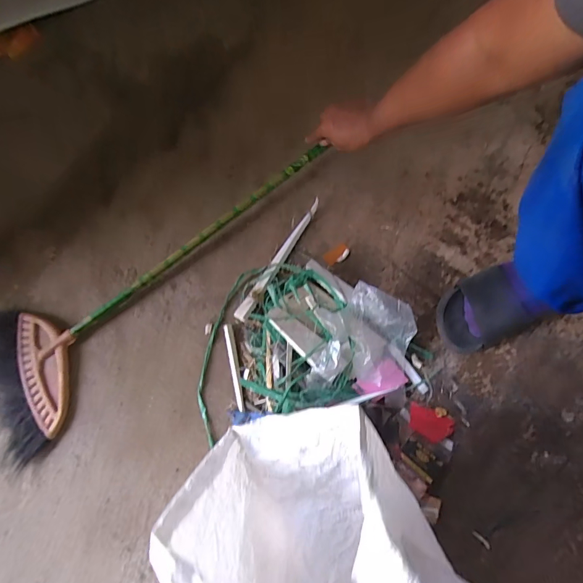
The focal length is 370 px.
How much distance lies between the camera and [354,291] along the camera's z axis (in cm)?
64.3

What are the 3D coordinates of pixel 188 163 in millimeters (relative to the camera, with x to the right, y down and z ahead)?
(-217, -268, 776)

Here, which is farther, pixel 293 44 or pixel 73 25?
pixel 293 44

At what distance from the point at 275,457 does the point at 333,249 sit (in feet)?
1.256

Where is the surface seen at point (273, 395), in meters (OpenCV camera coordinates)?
(-0.028, 0.166, 0.592)

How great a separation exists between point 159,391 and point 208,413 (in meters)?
0.096

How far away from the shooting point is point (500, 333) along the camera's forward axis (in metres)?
0.625

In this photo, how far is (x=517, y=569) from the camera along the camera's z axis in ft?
1.794

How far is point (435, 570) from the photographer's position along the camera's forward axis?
41.7cm

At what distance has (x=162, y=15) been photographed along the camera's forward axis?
803 millimetres

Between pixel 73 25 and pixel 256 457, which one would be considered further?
pixel 73 25

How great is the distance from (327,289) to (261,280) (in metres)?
0.122

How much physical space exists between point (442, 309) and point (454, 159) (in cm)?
33.5

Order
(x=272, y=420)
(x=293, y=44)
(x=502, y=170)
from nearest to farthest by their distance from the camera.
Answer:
(x=272, y=420) < (x=502, y=170) < (x=293, y=44)

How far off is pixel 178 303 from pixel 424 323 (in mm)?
452

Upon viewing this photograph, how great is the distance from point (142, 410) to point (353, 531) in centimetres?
38.8

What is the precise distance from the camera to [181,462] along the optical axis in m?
0.608

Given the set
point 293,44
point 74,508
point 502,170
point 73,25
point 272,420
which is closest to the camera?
point 272,420

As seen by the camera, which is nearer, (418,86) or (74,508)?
(418,86)

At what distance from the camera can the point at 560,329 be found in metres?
0.644

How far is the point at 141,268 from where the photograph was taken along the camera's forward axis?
712mm

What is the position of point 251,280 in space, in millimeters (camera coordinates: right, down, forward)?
(-76, -20, 692)

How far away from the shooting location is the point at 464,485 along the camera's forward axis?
0.580 metres
